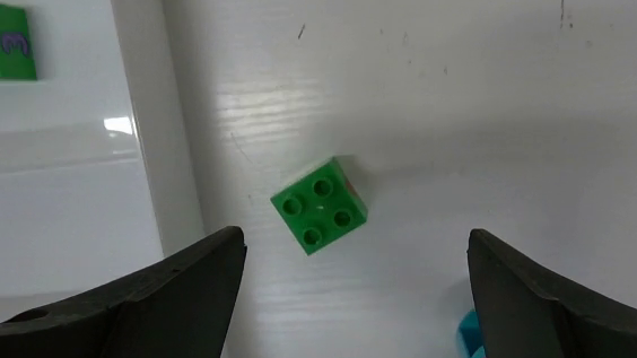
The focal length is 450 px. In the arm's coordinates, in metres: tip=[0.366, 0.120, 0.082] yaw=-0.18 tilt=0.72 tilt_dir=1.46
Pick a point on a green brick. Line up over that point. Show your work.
Green brick: pixel (320, 207)
Going straight down, the gripper lands at: (364, 209)
Offset right in the picture: about -0.019 m
Offset up in the picture: about 0.001 m
Picture right, in the arm's axes = (cos(yaw), sin(yaw)) = (cos(-0.18), sin(-0.18)) = (0.984, -0.179)
Picture up, in the arm's axes = (-sin(yaw), cos(yaw)) = (0.179, 0.984)
Move = offset right * picture right + offset up * picture up = -0.019 * (0.984, -0.179) + 0.001 * (0.179, 0.984) = (-0.019, 0.004) m
New position = tip + move = (0.366, 0.120) + (-0.019, 0.004) = (0.347, 0.124) m
Length of the move = sqrt((-0.019)^2 + 0.004^2) = 0.019 m
Already lined up (within 0.02 m)? 0.019 < 0.02, so yes
